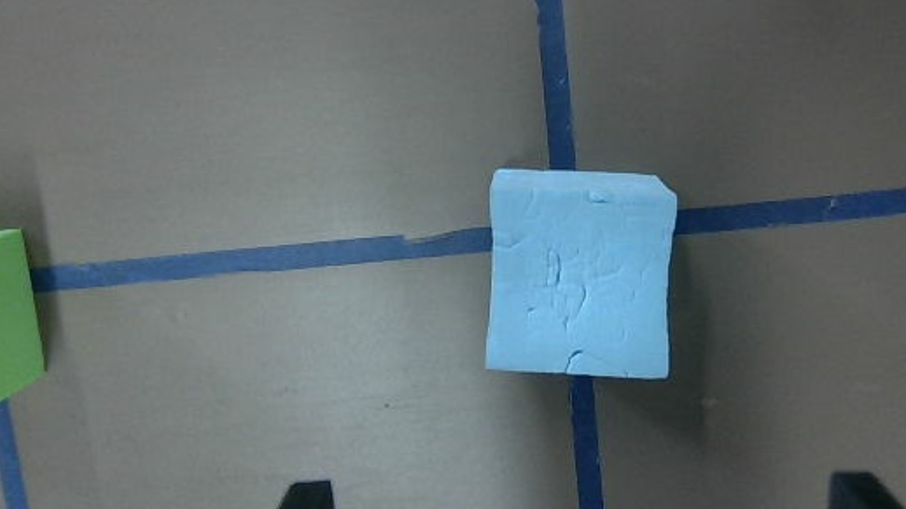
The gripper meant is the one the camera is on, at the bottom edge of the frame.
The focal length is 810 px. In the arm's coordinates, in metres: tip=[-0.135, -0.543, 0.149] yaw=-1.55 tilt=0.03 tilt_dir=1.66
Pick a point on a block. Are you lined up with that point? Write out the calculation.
Block: pixel (581, 237)
Where the gripper would land: (564, 348)
Error right in the picture ≈ 0.007 m
Error up in the picture ≈ 0.036 m
Picture right, in the arm's axes = (cos(yaw), sin(yaw)) = (cos(-1.55), sin(-1.55)) = (0.021, -1.000)
Picture up, in the arm's axes = (-sin(yaw), cos(yaw)) = (1.000, 0.021)
Move = error right × picture right + error up × picture up = 0.007 × (0.021, -1.000) + 0.036 × (1.000, 0.021) = (0.036, -0.006) m
Goal = tip + move = (-0.135, -0.543) + (0.036, -0.006) = (-0.099, -0.549) m
Length of the move = √(0.036² + (-0.006)²) = 0.036 m
Lined up (within 0.02 m)? 0.036 ≥ 0.02, so no
